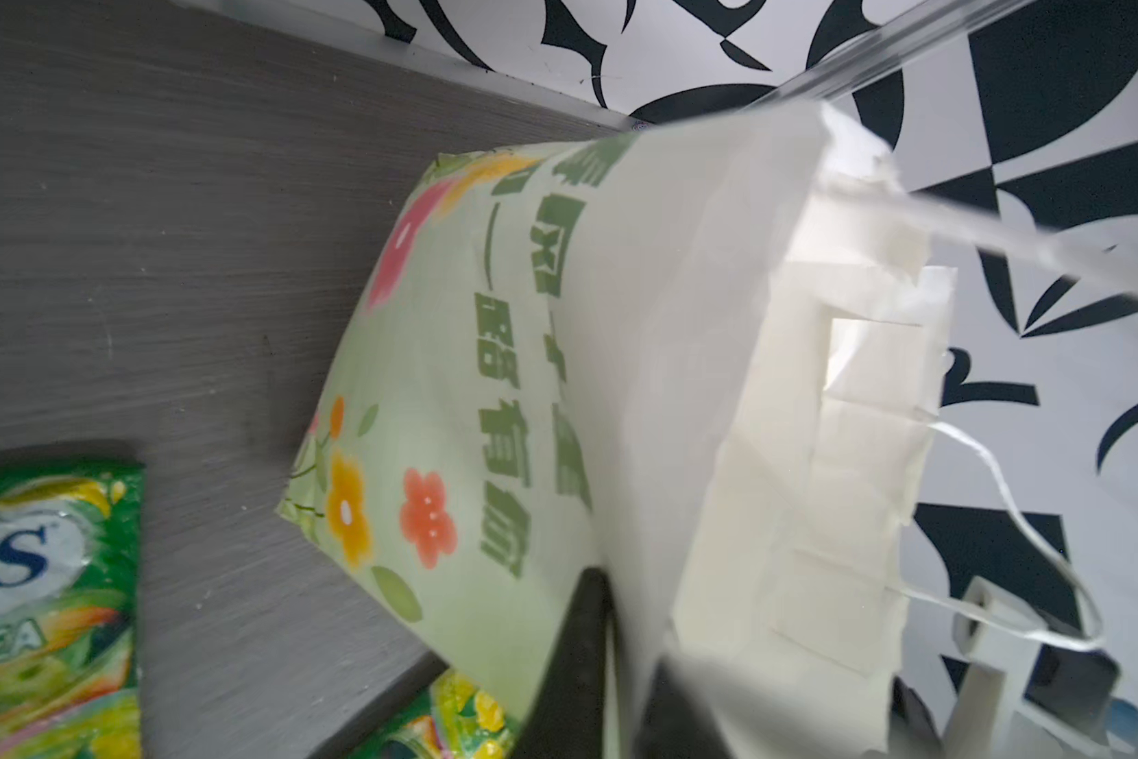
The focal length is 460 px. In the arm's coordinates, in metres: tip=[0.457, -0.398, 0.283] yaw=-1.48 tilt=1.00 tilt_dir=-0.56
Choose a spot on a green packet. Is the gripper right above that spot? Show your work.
Green packet: at (452, 725)
Where the gripper would land: (308, 514)
Offset right in the picture ≈ 0.091 m
Offset up in the picture ≈ -0.120 m
Picture right, in the arm's axes = (cos(yaw), sin(yaw)) = (cos(-1.48), sin(-1.48)) = (0.091, -0.996)
Picture up, in the arm's axes = (-sin(yaw), cos(yaw)) = (0.996, 0.091)
Move = offset right × picture right + offset up × picture up = 0.091 × (0.091, -0.996) + (-0.120) × (0.996, 0.091) = (-0.111, -0.102) m
Target = tip + move = (0.457, -0.398) + (-0.111, -0.102) = (0.346, -0.500) m
Distance to move = √((-0.111)² + (-0.102)²) = 0.151 m
Lined up (within 0.02 m)? 0.151 ≥ 0.02, so no
